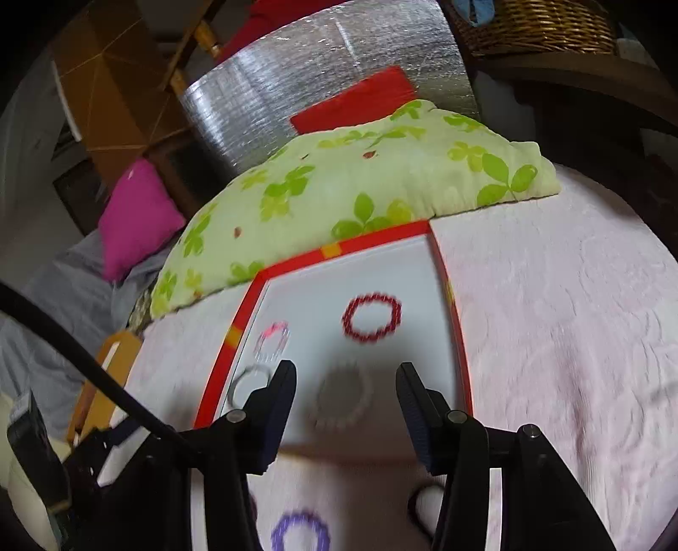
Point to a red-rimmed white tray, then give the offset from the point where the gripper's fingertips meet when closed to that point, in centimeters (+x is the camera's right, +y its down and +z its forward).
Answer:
(245, 313), offset (-14.0, -1.4, 22.3)

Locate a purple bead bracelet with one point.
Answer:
(301,533)

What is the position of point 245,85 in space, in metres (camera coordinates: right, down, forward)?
(-0.354, -0.762, 0.649)

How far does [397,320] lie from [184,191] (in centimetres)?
95.2

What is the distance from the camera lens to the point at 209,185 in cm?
91.3

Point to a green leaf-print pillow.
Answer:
(359, 169)

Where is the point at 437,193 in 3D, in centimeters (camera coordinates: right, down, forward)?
(12.9, -14.5, 32.5)

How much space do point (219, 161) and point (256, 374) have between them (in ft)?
3.222

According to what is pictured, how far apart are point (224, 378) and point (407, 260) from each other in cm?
26.7

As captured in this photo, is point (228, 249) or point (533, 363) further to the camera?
point (228, 249)

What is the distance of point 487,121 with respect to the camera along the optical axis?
63.6 centimetres

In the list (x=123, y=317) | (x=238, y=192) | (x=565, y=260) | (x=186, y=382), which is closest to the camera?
(x=565, y=260)

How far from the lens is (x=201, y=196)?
2.878ft

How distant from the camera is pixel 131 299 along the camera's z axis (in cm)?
58.2

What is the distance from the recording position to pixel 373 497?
15.1cm

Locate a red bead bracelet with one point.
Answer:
[372, 317]

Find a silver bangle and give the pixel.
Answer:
(250,383)

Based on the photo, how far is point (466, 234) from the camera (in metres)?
0.310

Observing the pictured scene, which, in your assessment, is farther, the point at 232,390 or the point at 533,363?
the point at 232,390

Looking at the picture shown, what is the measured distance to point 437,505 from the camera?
129mm

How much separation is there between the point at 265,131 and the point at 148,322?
0.766 m

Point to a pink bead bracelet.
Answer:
[272, 343]

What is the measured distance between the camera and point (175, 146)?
0.734 m
